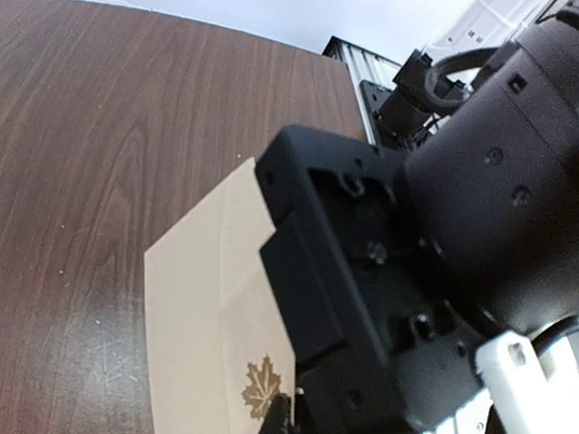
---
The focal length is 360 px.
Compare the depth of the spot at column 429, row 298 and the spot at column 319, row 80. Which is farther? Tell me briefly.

The spot at column 319, row 80.

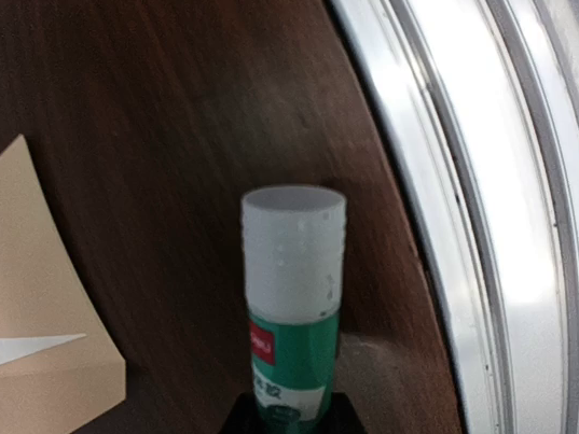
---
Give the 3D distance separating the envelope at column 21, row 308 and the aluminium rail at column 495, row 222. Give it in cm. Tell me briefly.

~21.3 cm

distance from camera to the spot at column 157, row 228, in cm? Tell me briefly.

11.9 cm from the camera.

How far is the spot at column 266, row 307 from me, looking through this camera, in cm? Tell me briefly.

Roughly 6.8 cm from the viewpoint.

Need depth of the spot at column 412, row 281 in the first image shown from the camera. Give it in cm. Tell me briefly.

6.9 cm, roughly.

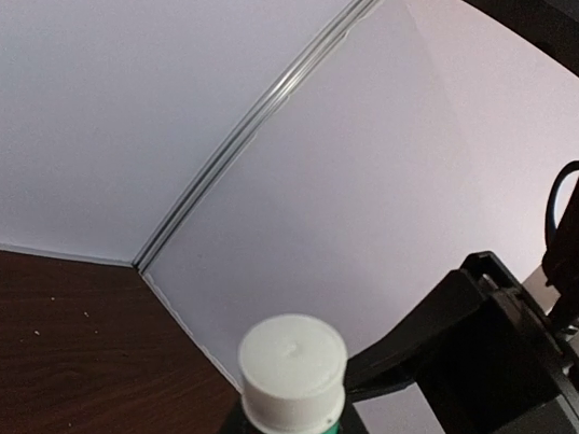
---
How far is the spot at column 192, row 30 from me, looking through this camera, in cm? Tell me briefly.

52.4 cm.

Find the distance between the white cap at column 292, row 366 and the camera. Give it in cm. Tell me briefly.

Approximately 5.6 cm.

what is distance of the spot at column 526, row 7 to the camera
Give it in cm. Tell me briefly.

Roughly 200.0 cm.

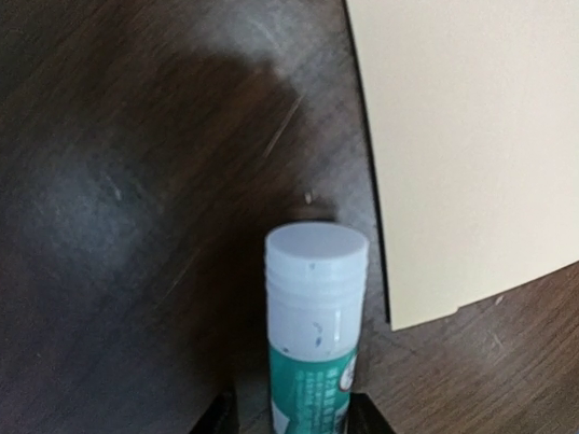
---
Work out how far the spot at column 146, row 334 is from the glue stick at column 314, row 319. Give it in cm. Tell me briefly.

Around 4.6 cm, point to point.

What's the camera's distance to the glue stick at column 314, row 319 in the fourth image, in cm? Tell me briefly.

Maybe 6.5 cm.

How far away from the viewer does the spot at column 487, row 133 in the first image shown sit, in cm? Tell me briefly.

It's about 6.1 cm away.

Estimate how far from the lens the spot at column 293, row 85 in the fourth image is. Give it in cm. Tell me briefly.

The spot at column 293, row 85 in the fourth image sits about 6.9 cm away.

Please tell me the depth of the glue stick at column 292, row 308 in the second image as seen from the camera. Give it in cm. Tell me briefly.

About 6.7 cm from the camera.

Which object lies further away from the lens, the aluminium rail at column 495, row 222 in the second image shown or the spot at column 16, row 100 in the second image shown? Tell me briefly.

My answer is the spot at column 16, row 100 in the second image shown.

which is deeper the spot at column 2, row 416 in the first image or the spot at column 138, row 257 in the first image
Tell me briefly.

It's the spot at column 138, row 257 in the first image.

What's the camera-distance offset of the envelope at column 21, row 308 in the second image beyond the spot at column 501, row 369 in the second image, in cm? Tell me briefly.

4.9 cm.

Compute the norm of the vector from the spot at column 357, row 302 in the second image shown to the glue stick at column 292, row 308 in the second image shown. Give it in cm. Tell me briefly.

It's about 4.7 cm.

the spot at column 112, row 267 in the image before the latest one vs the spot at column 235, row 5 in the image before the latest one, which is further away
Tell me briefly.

The spot at column 112, row 267 in the image before the latest one is farther.

